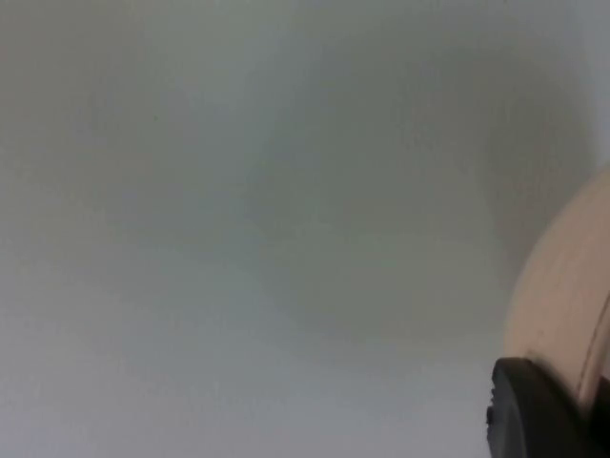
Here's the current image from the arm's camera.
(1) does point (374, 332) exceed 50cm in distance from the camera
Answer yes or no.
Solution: no
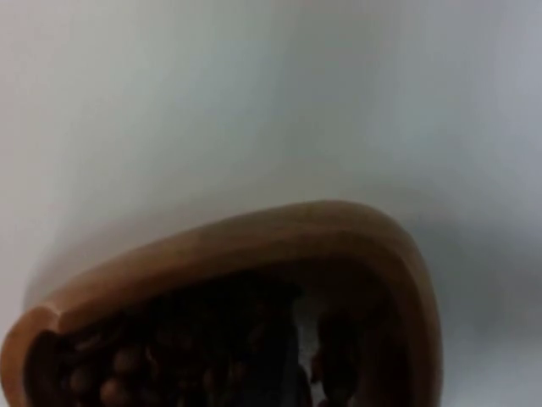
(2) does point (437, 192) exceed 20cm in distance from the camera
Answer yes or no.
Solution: no
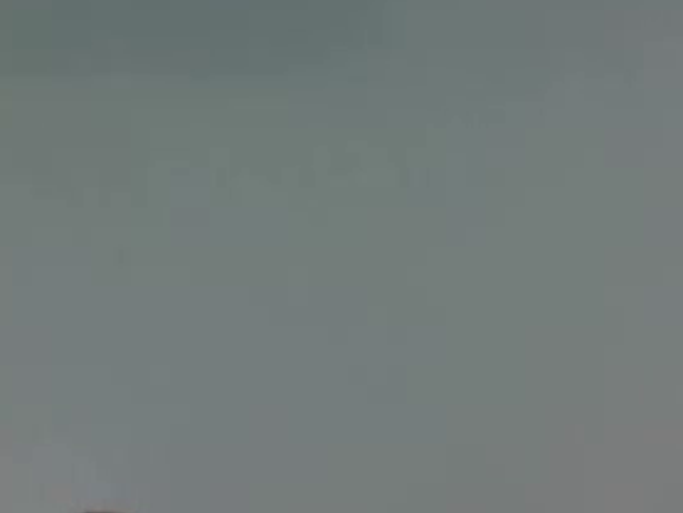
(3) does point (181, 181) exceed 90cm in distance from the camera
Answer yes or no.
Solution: no
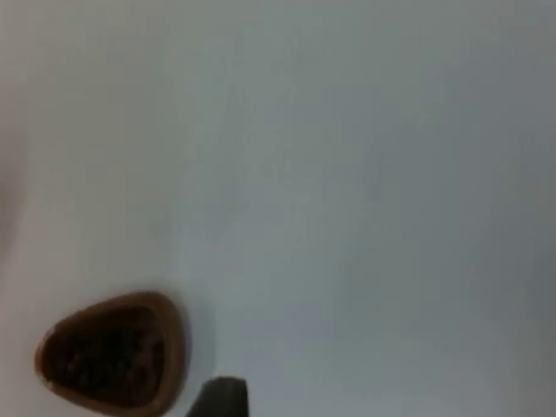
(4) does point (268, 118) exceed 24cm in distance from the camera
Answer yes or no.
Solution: yes
